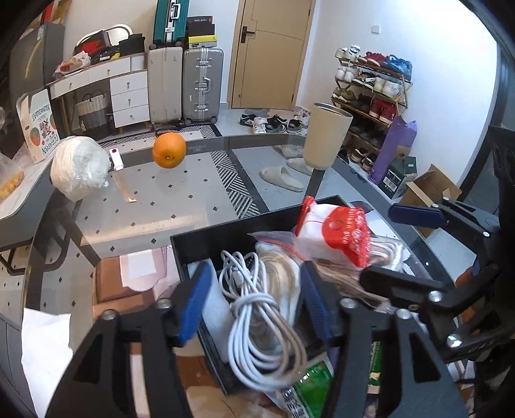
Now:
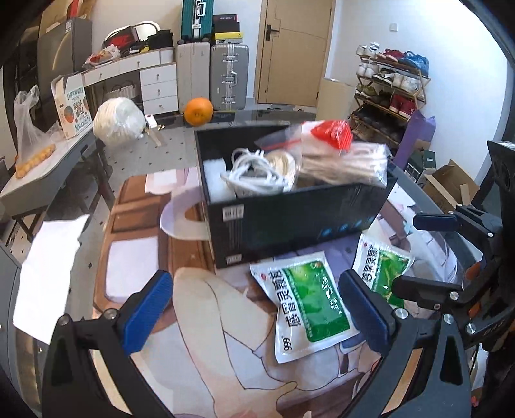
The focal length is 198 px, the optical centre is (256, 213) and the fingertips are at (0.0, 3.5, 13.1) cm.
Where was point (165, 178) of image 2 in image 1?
[141, 263]
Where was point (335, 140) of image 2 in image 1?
[354, 253]
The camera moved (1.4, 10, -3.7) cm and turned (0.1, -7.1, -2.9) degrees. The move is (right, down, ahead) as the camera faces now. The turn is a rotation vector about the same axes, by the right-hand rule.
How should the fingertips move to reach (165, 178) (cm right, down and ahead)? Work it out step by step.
Same point in image 1: (141, 263)
Lens distortion: too large to triangulate
Depth by eye ≈ 24.5 cm
Right of the camera ≈ -12.4 cm
Down from the camera ≈ -4.7 cm
Offset = (right, down, depth) − fingertips = (-12.4, -4.7, 24.5) − (0.0, 3.5, 13.1) = (-12.4, -8.2, 11.4) cm
If I closed now, would that point be between the fingertips? no
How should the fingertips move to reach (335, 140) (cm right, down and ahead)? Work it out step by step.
Same point in image 1: (354, 253)
Lens distortion: too large to triangulate
Depth by eye ≈ 15.9 cm
Right of the camera ≈ 7.1 cm
Down from the camera ≈ -6.6 cm
Offset = (right, down, depth) − fingertips = (7.1, -6.6, 15.9) − (0.0, 3.5, 13.1) = (7.1, -10.1, 2.8) cm
If I closed now, would that point be between the fingertips? no
